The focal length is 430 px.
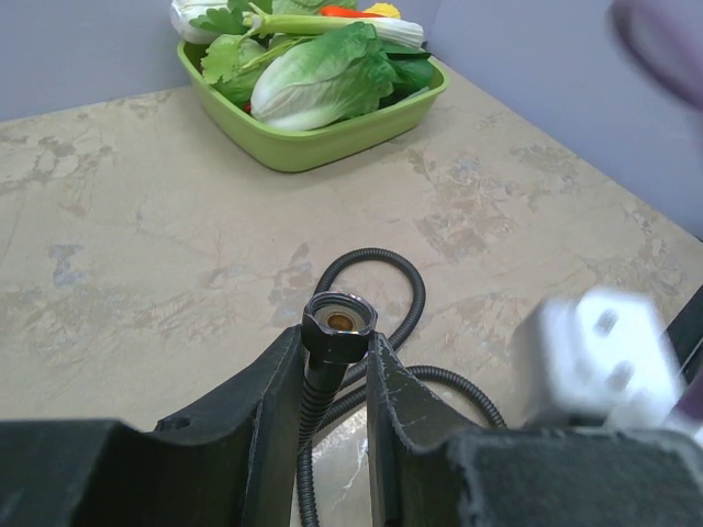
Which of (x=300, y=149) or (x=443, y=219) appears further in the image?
(x=443, y=219)

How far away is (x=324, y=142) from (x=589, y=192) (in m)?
0.436

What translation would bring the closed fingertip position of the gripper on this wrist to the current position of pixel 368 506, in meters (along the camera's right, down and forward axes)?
(0.016, 0.168, 0.193)

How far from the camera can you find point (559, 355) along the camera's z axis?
14.9 cm

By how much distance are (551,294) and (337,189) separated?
30.2cm

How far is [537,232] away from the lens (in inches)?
23.25

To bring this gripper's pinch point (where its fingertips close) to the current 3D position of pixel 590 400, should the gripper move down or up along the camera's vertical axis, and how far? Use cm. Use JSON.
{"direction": "down", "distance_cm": 2.0}

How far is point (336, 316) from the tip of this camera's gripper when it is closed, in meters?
0.011

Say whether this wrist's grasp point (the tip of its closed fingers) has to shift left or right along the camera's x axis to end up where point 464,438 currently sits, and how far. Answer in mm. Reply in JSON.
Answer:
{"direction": "right", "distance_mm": 16}

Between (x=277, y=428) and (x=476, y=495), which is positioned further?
(x=277, y=428)

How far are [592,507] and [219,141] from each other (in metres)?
0.626

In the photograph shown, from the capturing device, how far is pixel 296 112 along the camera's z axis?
0.496m

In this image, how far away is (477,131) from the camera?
731 millimetres

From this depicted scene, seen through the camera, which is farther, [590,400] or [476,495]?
[590,400]

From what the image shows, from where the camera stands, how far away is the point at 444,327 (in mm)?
463

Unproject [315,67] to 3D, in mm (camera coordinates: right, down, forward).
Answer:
(-48, -222, 475)

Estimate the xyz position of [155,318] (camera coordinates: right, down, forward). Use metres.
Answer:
(-0.194, 0.050, 0.407)

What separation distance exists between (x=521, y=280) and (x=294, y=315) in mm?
282

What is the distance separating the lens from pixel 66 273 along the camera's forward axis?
41.9 centimetres

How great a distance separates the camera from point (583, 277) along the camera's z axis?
55.4cm

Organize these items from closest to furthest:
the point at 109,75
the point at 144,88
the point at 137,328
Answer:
the point at 137,328 → the point at 109,75 → the point at 144,88

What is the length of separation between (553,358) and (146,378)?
343mm

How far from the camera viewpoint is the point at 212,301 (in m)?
0.431

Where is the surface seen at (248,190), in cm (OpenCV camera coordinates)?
(-13.8, -9.6, 53.9)

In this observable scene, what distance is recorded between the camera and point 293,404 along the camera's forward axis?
111 mm

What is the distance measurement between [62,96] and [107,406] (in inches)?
17.41

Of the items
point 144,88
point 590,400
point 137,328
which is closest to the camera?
point 590,400
